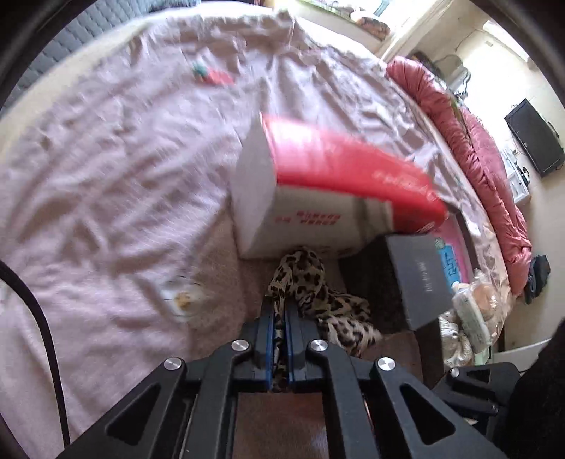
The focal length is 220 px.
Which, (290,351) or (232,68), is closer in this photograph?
(290,351)

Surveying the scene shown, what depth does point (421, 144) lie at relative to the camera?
373 millimetres

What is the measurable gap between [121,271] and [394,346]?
0.823 ft

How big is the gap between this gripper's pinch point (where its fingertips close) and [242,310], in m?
0.029

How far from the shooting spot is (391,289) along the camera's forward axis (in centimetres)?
13.9

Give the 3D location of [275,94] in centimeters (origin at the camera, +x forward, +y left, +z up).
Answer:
(25.8, 0.6, 22.1)

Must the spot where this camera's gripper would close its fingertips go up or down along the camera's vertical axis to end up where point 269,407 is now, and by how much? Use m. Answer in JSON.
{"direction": "down", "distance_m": 0.074}

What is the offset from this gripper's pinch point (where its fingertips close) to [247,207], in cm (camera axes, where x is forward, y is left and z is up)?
(0.2, 2.0, 6.0)

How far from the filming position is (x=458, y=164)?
62.2 cm

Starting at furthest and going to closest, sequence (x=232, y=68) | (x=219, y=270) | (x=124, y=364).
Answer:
(x=232, y=68) > (x=219, y=270) > (x=124, y=364)

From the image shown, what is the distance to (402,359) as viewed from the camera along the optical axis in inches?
7.06

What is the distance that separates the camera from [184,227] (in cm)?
14.5

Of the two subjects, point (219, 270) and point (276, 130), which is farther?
point (219, 270)

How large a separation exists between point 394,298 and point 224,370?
12.3 centimetres

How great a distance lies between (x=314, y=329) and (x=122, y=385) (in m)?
0.122

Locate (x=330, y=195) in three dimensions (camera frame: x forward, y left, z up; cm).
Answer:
(10.6, -2.5, 2.6)

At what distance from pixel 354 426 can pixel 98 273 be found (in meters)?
0.165

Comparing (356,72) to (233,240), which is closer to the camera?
(233,240)

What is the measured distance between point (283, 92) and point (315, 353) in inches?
13.11

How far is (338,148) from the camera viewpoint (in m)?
0.125

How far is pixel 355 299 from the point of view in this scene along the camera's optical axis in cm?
14.8

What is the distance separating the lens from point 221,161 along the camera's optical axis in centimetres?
18.0

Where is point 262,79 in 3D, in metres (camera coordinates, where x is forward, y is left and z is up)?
(0.264, 0.029, 0.262)

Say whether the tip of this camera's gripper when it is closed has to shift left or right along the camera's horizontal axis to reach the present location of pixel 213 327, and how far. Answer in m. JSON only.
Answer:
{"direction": "left", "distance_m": 0.042}

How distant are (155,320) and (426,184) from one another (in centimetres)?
24.4

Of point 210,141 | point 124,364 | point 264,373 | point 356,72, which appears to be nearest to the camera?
point 264,373

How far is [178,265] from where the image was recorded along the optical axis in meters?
0.133
